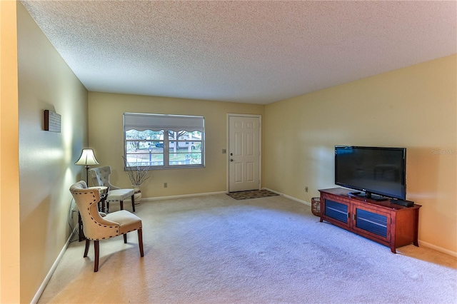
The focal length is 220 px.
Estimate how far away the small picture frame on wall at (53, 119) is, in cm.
231.2
